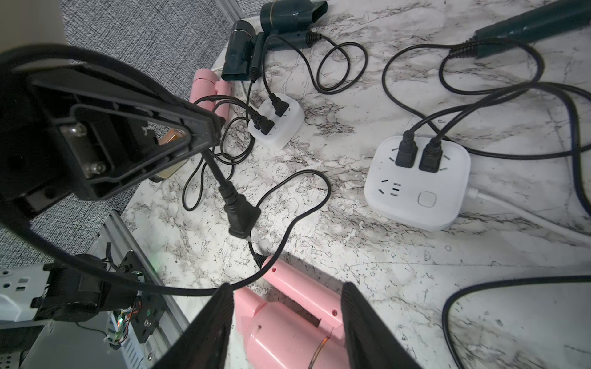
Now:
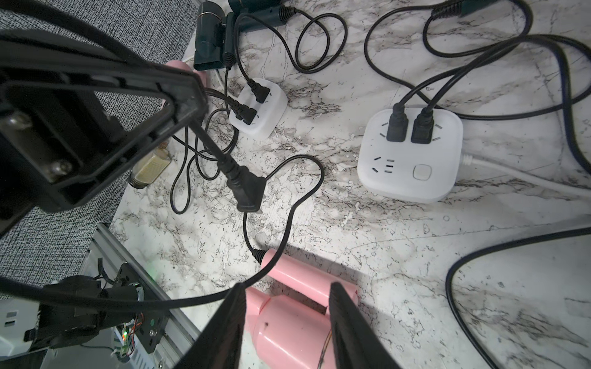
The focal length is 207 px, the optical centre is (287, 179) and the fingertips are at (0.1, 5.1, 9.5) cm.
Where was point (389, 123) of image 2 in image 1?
[399, 148]
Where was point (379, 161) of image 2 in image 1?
[386, 184]
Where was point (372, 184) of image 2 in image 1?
[377, 205]
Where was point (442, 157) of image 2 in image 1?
[448, 187]
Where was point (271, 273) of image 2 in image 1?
[270, 279]
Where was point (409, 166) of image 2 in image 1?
[414, 192]
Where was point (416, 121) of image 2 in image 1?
[425, 149]
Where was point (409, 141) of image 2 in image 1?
[417, 168]
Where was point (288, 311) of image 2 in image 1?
[282, 318]
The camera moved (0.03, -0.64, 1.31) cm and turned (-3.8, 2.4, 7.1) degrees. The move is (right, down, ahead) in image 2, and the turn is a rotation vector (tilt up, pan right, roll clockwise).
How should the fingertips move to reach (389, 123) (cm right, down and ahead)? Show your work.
Match in image 1: (399, 148)
Lens distortion: small
With the camera's turn undone = (399, 148) rotated by (3.8, -2.4, -7.1) degrees = (384, 122)
Shift in x = 384 − 389 = -5 px, too small to triangulate
Estimated depth ≈ 23.0 cm
Right of the camera ≈ 11.3 cm
Down from the camera ≈ -5.8 cm
From the fingertips = (right, down, depth) − fingertips = (11.3, -5.8, 23.0) − (0.1, 5.1, 9.5) = (11.2, -10.9, 13.5) cm
Would the fingertips close on that exact spot? no
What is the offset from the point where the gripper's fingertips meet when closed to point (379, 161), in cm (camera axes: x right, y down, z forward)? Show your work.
Match in image 1: (386, 184)
Lens distortion: small
With the camera's turn undone = (386, 184) rotated by (3.8, -2.4, -7.1) degrees = (375, 159)
Shift in x = 375 − 379 = -4 px, too small to triangulate
Estimated depth ≈ 24.6 cm
Right of the camera = (x − centre x) × depth ÷ focal length = (379 − 287) × 24.6 ÷ 207 = 10.9 cm
Down from the camera = (y − centre y) × depth ÷ focal length = (161 − 179) × 24.6 ÷ 207 = -2.1 cm
From the fingertips = (right, down, depth) − fingertips = (10.9, -2.1, 24.6) − (0.1, 5.1, 9.5) = (10.8, -7.2, 15.1) cm
Would the fingertips close on that exact spot? no
